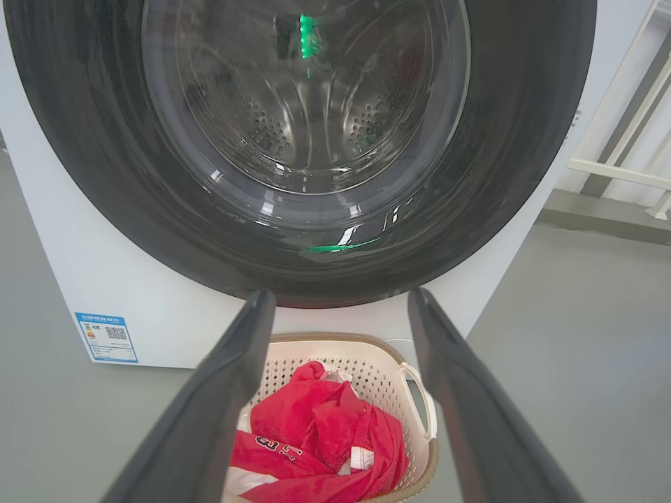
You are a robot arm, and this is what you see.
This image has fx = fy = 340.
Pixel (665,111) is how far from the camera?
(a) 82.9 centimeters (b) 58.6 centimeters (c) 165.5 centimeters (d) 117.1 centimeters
d
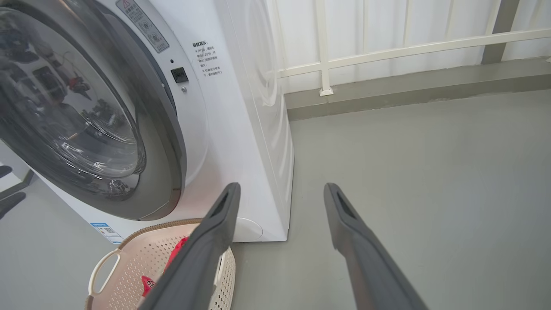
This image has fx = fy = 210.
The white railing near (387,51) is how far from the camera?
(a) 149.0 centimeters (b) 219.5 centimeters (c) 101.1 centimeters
c
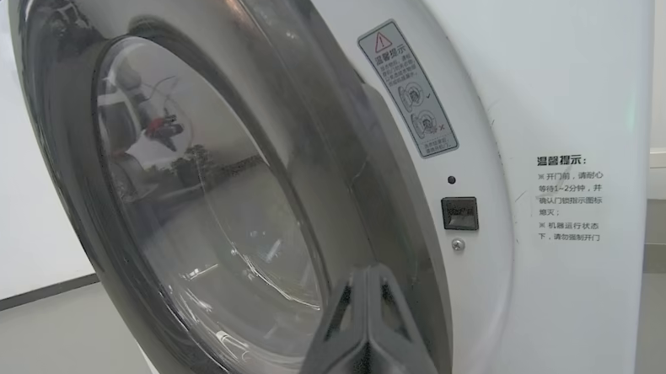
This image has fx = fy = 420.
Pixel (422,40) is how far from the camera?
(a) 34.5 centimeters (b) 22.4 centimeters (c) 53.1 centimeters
b
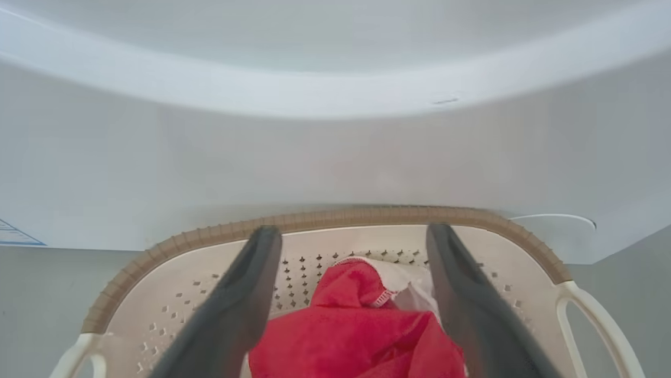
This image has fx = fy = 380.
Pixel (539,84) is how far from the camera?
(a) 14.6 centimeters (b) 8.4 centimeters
a
